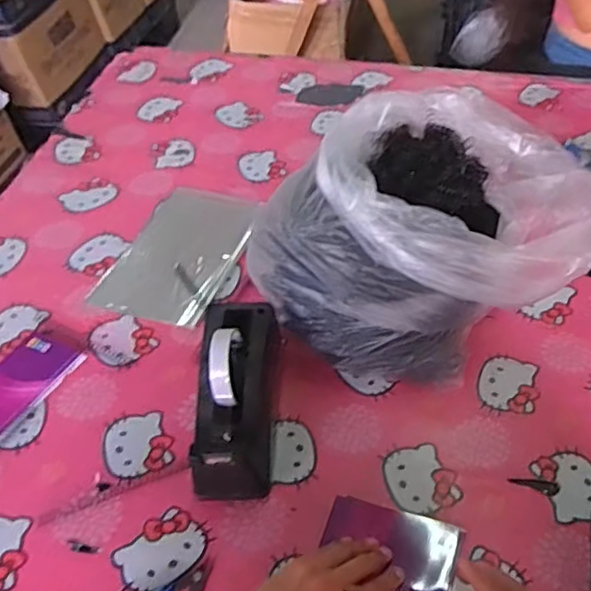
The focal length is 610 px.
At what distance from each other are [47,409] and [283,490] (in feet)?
1.018

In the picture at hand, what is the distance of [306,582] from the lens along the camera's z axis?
1.666 feet

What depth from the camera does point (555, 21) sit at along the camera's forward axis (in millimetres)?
1185

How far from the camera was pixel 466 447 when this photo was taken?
65.9 centimetres

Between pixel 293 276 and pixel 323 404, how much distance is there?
0.158m

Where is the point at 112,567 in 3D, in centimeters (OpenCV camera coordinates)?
(-17.9, 27.5, 63.8)

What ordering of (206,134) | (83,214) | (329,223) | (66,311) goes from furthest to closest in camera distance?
(206,134) > (83,214) > (66,311) > (329,223)

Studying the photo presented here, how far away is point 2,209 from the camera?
105.0 cm

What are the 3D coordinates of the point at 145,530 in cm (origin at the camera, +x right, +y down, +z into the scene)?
(-15.2, 24.7, 65.8)

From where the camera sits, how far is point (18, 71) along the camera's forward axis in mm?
2623

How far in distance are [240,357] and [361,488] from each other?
193 millimetres

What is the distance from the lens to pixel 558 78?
3.845ft

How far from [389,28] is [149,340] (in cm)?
175.7

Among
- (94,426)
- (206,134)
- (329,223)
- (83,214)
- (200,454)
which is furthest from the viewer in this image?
(206,134)

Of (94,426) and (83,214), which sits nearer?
(94,426)

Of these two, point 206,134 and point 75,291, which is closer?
point 75,291

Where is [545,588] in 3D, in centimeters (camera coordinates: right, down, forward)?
(24.6, 28.9, 55.2)

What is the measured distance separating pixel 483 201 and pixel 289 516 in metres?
0.438

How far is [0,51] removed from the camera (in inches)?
97.59

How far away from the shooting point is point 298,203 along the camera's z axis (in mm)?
717

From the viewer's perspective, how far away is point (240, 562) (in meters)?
0.616

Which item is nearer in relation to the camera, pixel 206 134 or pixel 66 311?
pixel 66 311

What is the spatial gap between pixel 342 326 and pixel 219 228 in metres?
0.340
